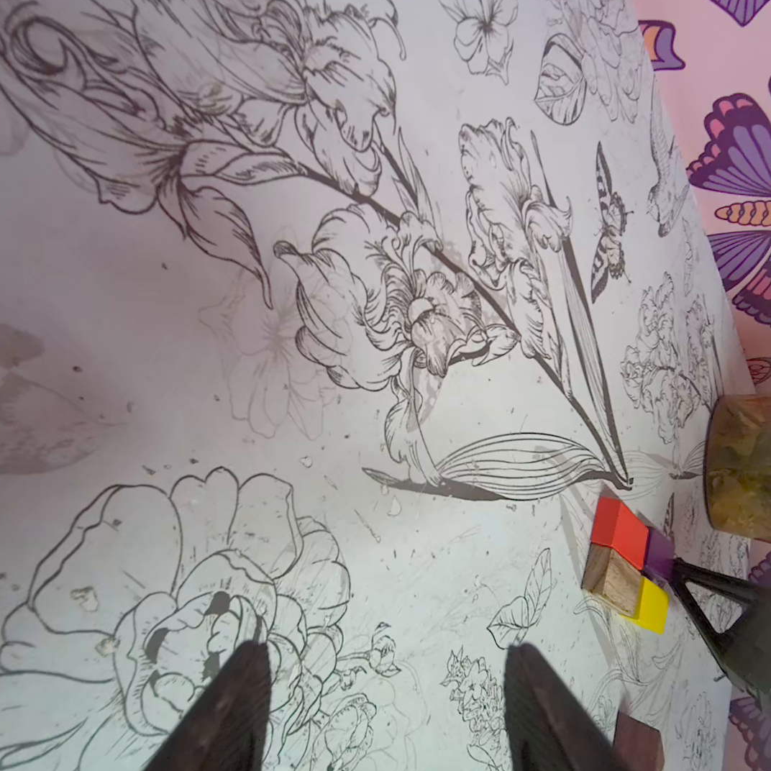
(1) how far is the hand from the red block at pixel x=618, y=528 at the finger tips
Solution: 27.3cm
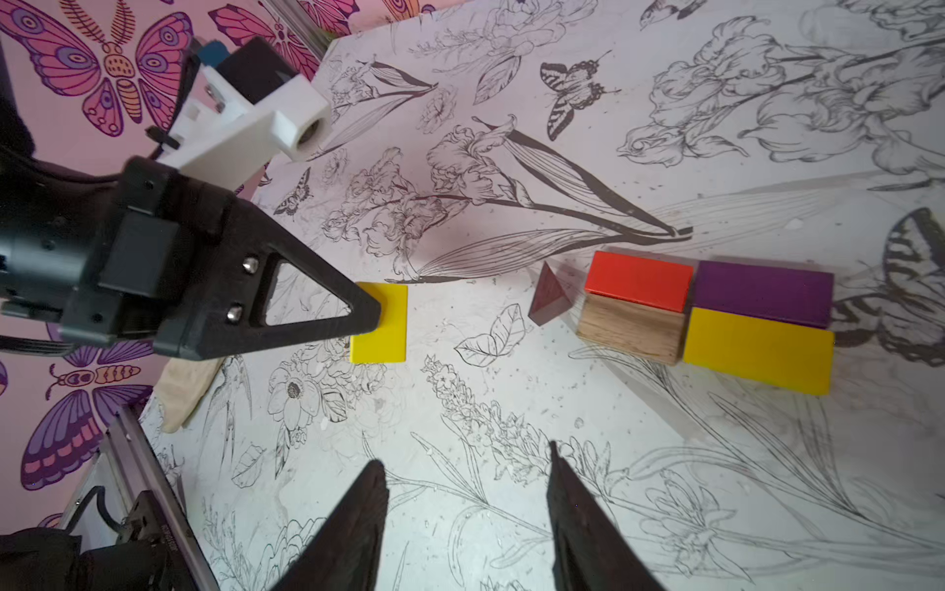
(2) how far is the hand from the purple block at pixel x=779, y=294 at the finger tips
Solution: 20.2cm
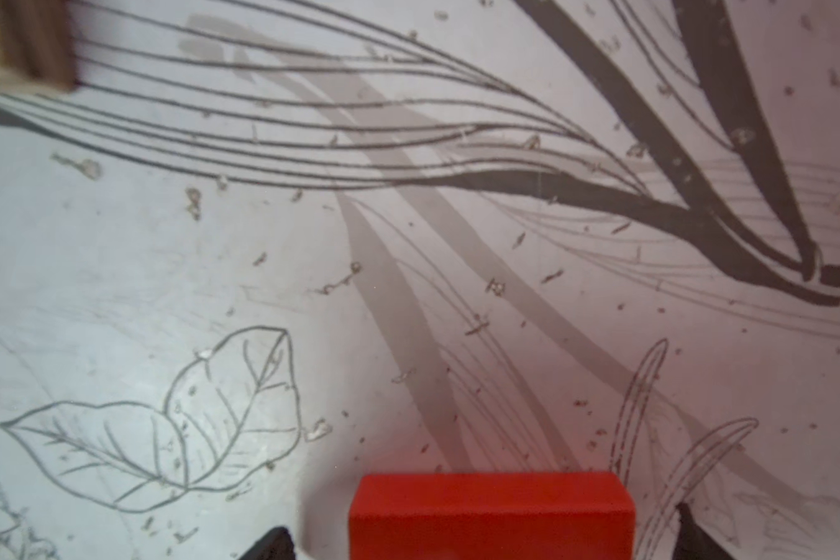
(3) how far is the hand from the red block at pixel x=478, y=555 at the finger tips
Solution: 0.7cm
